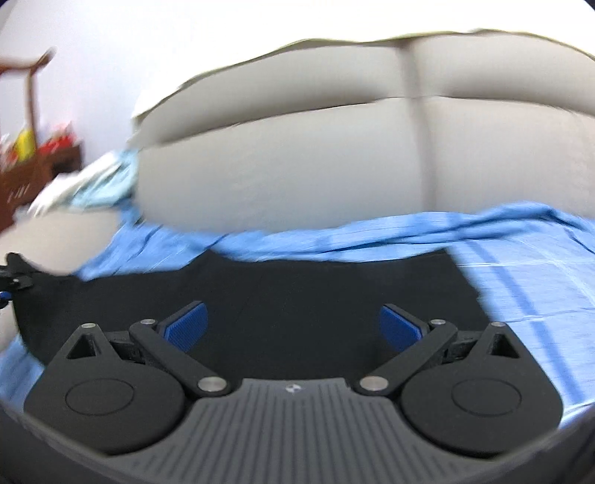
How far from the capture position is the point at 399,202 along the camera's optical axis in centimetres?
44.0

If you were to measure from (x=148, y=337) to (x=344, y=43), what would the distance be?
22.15 inches

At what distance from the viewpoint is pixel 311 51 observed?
450 mm

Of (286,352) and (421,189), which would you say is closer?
(286,352)

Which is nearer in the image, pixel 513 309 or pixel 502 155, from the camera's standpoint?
pixel 513 309

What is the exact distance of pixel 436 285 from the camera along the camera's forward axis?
252mm

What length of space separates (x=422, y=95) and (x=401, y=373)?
1.719ft

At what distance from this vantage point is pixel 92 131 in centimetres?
98.0

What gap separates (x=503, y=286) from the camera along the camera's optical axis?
225 mm

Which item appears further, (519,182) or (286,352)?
(519,182)

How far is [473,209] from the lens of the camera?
0.398 m

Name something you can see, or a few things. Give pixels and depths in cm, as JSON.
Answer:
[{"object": "pants", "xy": [298, 294], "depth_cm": 25.0}, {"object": "sofa", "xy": [298, 171], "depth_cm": 46.8}, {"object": "blue sheet", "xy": [521, 261], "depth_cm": 25.8}]

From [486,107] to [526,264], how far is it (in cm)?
30.8

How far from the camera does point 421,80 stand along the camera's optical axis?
16.87 inches

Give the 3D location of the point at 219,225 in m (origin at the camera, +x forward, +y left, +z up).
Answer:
(0.521, 0.139, 0.025)

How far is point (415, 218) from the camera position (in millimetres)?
385

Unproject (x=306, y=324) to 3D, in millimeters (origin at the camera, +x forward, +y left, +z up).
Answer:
(217, -11, -69)

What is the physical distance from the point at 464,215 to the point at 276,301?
1.012 feet
